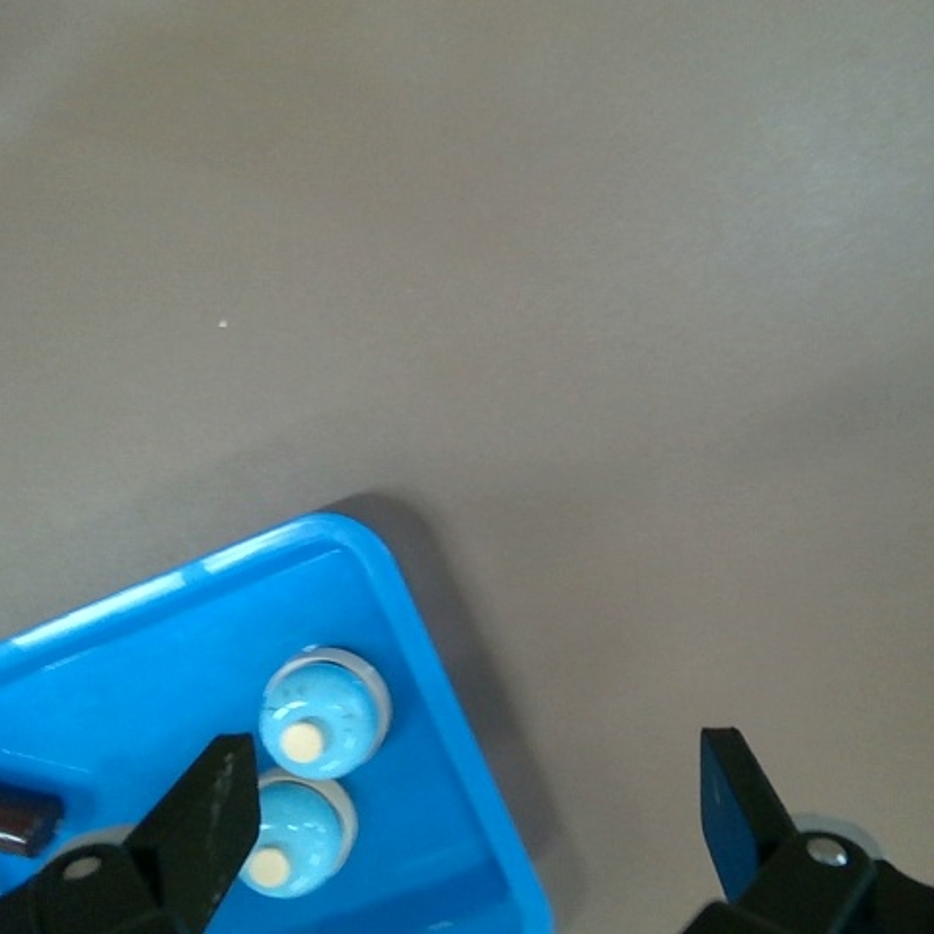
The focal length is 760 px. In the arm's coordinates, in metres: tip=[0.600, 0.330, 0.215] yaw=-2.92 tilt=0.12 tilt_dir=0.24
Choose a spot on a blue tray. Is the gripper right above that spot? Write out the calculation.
Blue tray: pixel (88, 709)
Going straight down, the gripper lands at: (556, 538)
Gap right in the image ≈ -0.259 m
Gap up in the image ≈ -0.098 m
Image right, in the arm's axes = (cos(yaw), sin(yaw)) = (cos(-2.92), sin(-2.92)) = (-0.976, -0.220)
Image up, in the arm's axes = (-sin(yaw), cos(yaw)) = (0.220, -0.976)
Move = gap right × image right + gap up × image up = -0.259 × (-0.976, -0.220) + (-0.098) × (0.220, -0.976) = (0.231, 0.153) m
Goal = tip + move = (0.600, 0.330) + (0.231, 0.153) = (0.831, 0.483) m
Length of the move = √(0.231² + 0.153²) = 0.277 m
Lined up (within 0.02 m)? 0.277 ≥ 0.02, so no
